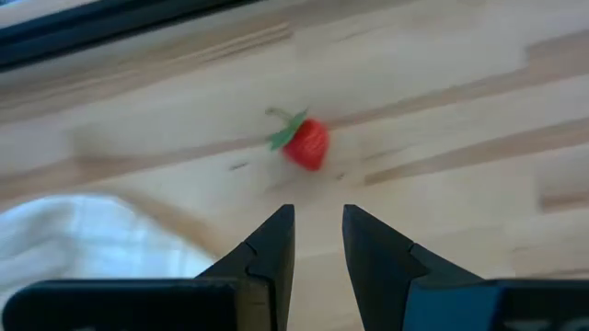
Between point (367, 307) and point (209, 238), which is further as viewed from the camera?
point (209, 238)

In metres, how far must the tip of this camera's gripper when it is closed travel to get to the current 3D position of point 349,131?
0.116

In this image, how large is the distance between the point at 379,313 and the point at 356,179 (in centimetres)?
14.6

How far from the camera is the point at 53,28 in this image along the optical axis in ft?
0.708

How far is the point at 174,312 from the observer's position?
36mm

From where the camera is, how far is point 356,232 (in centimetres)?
8.7

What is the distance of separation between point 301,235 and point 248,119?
95 mm

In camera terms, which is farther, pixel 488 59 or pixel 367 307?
pixel 488 59

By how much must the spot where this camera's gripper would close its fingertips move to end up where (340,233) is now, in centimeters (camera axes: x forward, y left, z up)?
(11.1, -2.3, -3.0)

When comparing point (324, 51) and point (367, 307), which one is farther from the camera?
point (324, 51)

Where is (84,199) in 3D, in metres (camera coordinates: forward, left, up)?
(0.223, 0.160, -0.024)

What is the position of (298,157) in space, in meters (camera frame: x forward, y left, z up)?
(0.196, -0.001, 0.007)

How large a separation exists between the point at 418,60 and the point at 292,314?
209 mm

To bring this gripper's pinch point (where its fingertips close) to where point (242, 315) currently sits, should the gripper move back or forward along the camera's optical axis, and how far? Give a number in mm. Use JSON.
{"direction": "back", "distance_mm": 71}

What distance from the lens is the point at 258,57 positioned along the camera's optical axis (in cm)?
21.3

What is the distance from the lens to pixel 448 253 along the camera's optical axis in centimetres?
21.5

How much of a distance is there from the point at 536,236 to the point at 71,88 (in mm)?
360

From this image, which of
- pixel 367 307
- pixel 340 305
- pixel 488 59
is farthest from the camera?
pixel 340 305

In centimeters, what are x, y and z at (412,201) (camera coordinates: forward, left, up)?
(21.3, -8.3, -2.4)

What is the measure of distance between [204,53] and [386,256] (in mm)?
200

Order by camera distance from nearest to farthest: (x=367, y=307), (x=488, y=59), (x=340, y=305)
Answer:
(x=367, y=307)
(x=488, y=59)
(x=340, y=305)

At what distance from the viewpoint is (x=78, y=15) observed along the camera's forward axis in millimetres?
211

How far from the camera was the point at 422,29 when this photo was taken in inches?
7.91

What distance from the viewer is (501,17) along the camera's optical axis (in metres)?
0.195

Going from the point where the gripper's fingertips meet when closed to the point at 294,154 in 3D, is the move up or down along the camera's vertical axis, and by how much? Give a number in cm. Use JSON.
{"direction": "up", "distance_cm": 2.8}

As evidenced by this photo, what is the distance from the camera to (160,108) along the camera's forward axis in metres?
0.223

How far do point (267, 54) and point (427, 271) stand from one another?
18.8 centimetres
